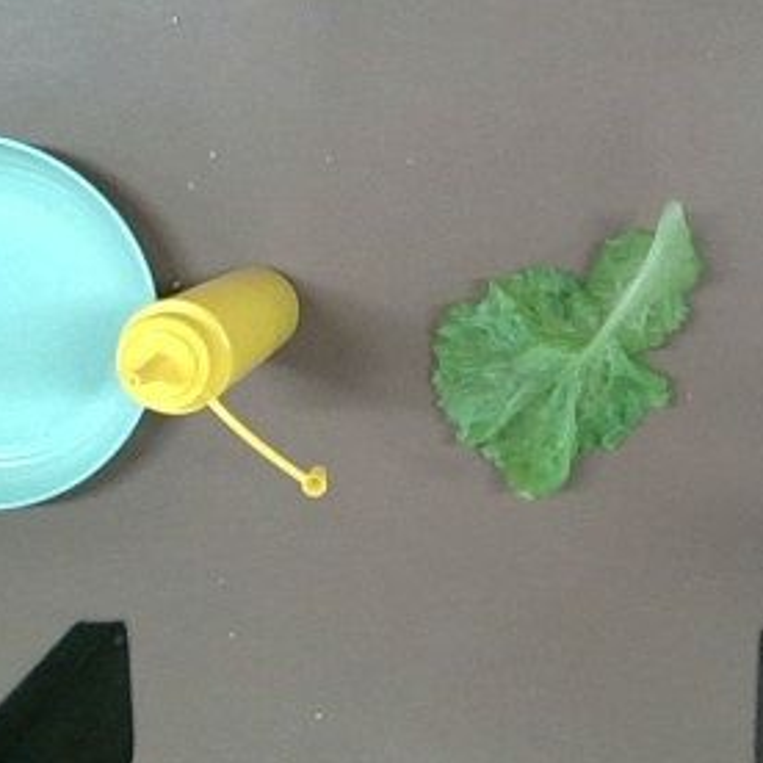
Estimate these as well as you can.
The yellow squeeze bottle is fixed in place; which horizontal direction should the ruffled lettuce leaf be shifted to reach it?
left

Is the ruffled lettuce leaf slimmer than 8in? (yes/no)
yes

